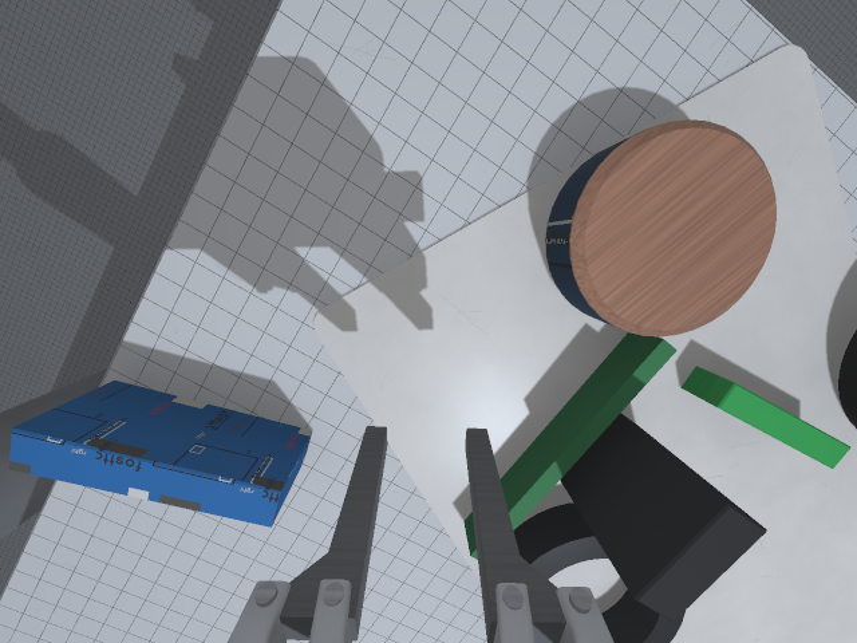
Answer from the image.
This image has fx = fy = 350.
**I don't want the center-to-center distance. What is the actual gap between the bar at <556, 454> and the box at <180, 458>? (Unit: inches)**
4

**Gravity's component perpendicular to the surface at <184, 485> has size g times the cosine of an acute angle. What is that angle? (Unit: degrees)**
0

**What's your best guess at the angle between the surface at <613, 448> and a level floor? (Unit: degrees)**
90

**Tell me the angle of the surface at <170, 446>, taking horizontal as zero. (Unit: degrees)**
90

